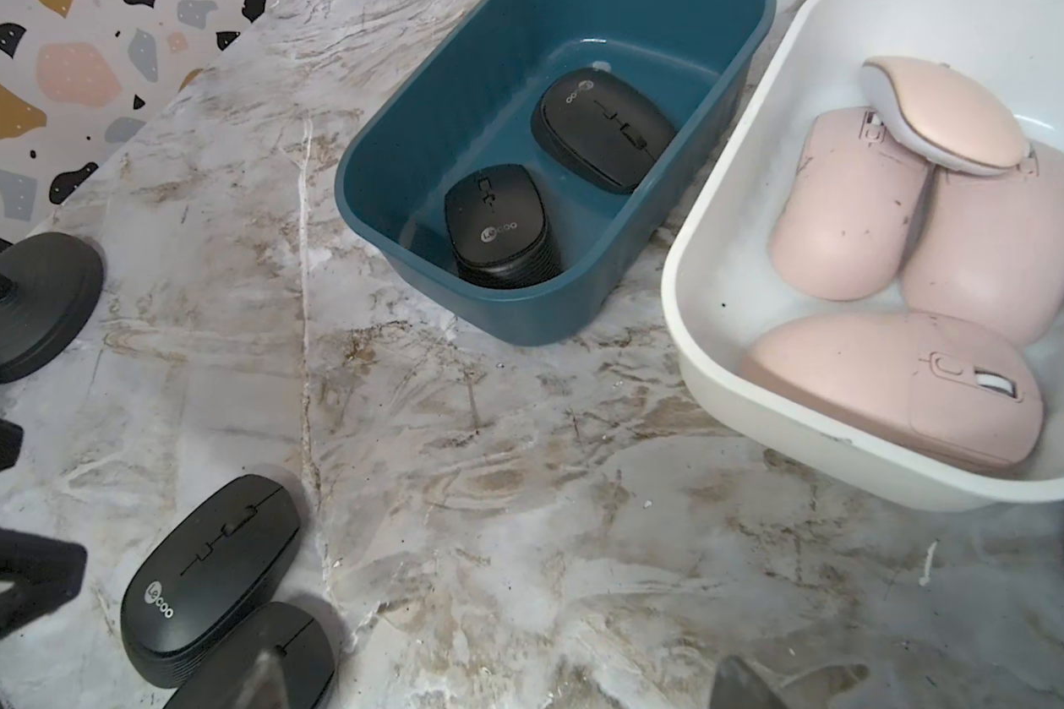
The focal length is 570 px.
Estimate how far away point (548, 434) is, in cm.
28.8
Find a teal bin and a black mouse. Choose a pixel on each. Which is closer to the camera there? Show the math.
Teal bin: pixel (639, 6), depth ≈ 36.9 cm
Black mouse: pixel (216, 566), depth ≈ 26.7 cm
Depths: 26.7 < 36.9
Answer: black mouse
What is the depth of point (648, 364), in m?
0.29
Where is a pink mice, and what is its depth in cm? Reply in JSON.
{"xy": [920, 379], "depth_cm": 22.2}
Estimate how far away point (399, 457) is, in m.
0.30
